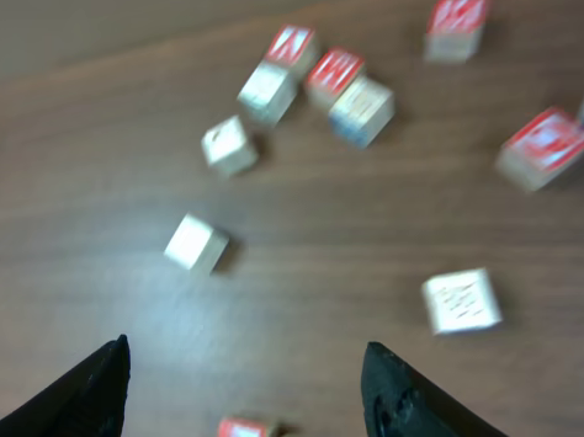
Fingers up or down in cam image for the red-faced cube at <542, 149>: Up
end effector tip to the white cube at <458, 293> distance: 17.5 centimeters
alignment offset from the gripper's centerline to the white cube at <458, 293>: 11.9 centimeters right, 6.2 centimeters down
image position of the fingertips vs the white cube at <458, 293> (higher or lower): Lower
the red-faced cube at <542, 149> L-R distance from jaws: 17.1 centimeters right
